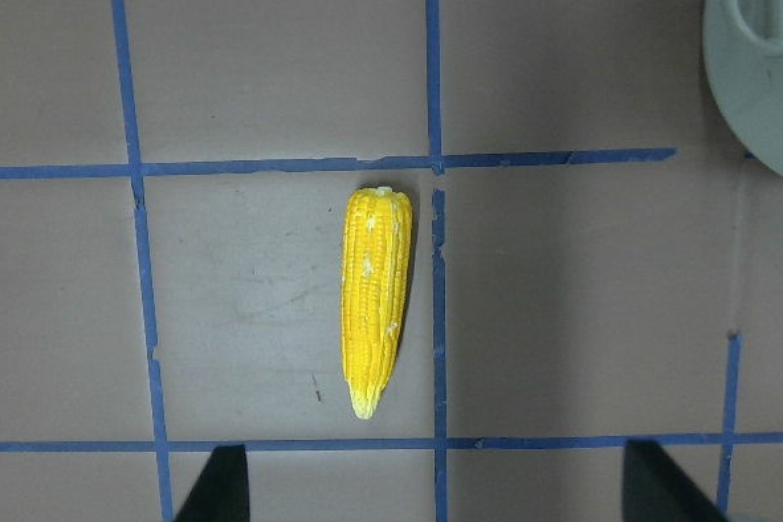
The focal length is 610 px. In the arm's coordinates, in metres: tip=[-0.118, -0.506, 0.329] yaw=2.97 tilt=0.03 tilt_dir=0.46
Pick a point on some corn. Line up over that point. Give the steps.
Corn: pixel (376, 221)
Spot straight below the gripper: (411, 260)
Error right in the image ~ -0.024 m
Error up in the image ~ 0.031 m
Image right, in the arm's axes = (cos(yaw), sin(yaw)) = (cos(2.97), sin(2.97)) = (-0.985, 0.171)
Image up, in the arm's axes = (-sin(yaw), cos(yaw)) = (-0.171, -0.985)
Move = error right * image right + error up * image up = -0.024 * (-0.985, 0.171) + 0.031 * (-0.171, -0.985) = (0.018, -0.035) m
Target = tip + move = (-0.118, -0.506) + (0.018, -0.035) = (-0.100, -0.541) m
Length of the move = sqrt(0.018**2 + (-0.035)**2) = 0.039 m
Lined up before moving (within 0.02 m)? 0.039 >= 0.02, so no
